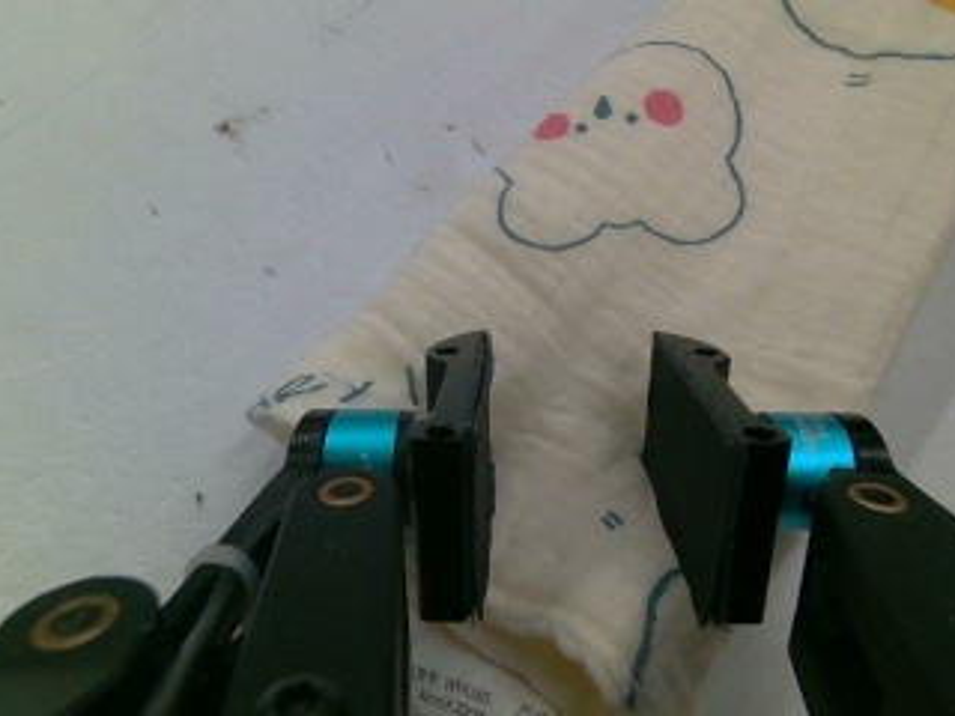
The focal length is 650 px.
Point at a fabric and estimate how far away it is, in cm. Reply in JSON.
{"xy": [720, 207], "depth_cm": 11.3}
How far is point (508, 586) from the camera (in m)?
0.09
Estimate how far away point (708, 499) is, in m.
0.08
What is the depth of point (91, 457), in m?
0.12
